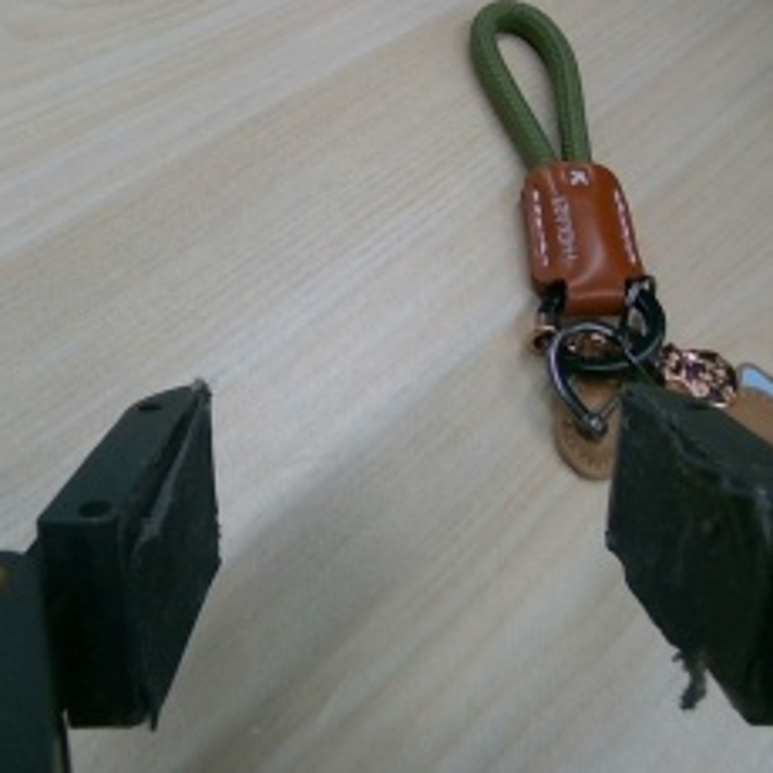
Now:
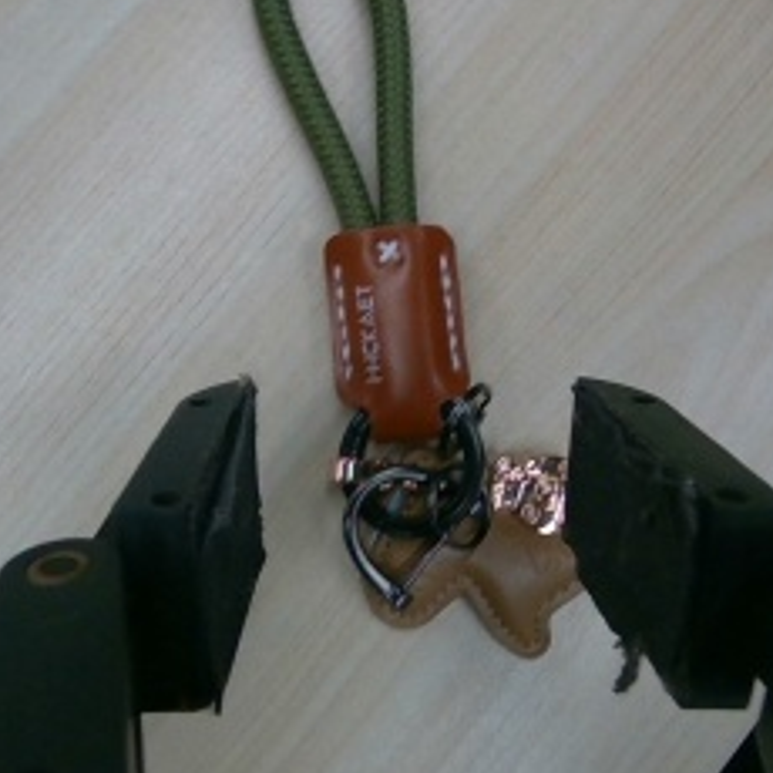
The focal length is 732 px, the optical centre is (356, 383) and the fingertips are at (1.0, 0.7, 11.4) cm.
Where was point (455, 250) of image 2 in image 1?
[623, 192]
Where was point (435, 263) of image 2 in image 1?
[610, 194]
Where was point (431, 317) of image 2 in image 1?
[611, 227]
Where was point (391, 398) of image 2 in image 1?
[585, 271]
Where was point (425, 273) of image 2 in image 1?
[604, 199]
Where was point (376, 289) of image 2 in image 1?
[570, 200]
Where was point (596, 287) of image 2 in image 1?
[721, 256]
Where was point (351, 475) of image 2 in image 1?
[552, 327]
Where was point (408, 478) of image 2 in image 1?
[597, 332]
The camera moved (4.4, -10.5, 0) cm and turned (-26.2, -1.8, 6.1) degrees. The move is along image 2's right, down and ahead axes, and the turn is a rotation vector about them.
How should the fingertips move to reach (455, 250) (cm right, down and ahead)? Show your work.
Match in image 1: (623, 192)
Lens distortion: small
Corrected for the turn = (623, 192) rotated by (26.2, 1.8, -6.1) degrees = (683, -298)
Disparity in y = -298 − 250 = -548 px
Pixels from centre = -298 − 383 = -681 px
Depth = (focal length × move down − pixels from centre × move ahead) / disparity = (732 × (-10.5) − (-681) × 0) / (-548) = (-7686 − 0) / (-548) = -7686 / (-548) = 14.0 cm
Right of the camera = (x − centre x) × depth / focal length = (455 − 356) × 14.0 / 732 = 1.9 cm
Down from the camera = (y − centre y) × depth / focal length = (250 − 383) × 14.0 / 732 = -2.5 cm
From the fingertips = (right, down, depth) − fingertips = (1.9, -2.5, 14.0) − (1.0, 0.7, 11.4) = (0.9, -3.2, 2.6) cm
Between the fingers? no
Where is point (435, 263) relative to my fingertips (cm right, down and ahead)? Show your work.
Match in image 1: (610, 194)
Lens distortion: small
Corrected for the turn = (610, 194) rotated by (26.2, 1.8, -6.1) degrees = (665, -292)
Disparity in y = -292 − 263 = -555 px
Pixels from centre = -292 − 383 = -675 px
Depth = (focal length × move down − pixels from centre × move ahead) / disparity = (732 × (-10.5) − (-675) × 0) / (-555) = (-7686 − 0) / (-555) = -7686 / (-555) = 13.8 cm
Right of the camera = (x − centre x) × depth / focal length = (435 − 356) × 13.8 / 732 = 1.5 cm
Down from the camera = (y − centre y) × depth / focal length = (263 − 383) × 13.8 / 732 = -2.3 cm
From the fingertips = (right, down, depth) − fingertips = (1.5, -2.3, 13.8) − (1.0, 0.7, 11.4) = (0.5, -3.0, 2.4) cm
Between the fingers? no
